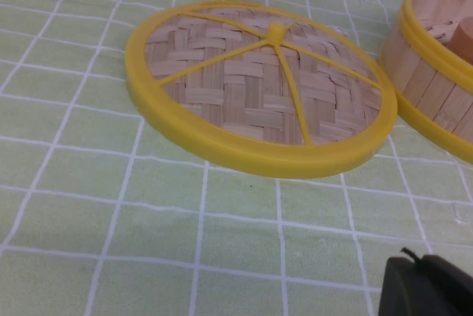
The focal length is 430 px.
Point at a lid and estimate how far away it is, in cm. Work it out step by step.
Location: (260, 87)
Endpoints: (125, 50), (391, 130)
Size in pixels = sqrt((391 - 125)^2 + (130 - 50)^2) = 278 px
True size: about 20.8 cm
Distance from the camera = focal length * true size / size in pixels = 430 * 20.8 / 278 = 32.2 cm
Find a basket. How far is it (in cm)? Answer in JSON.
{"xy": [458, 109], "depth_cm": 33.3}
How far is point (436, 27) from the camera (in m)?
0.45
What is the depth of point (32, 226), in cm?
22.8
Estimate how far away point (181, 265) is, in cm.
22.9
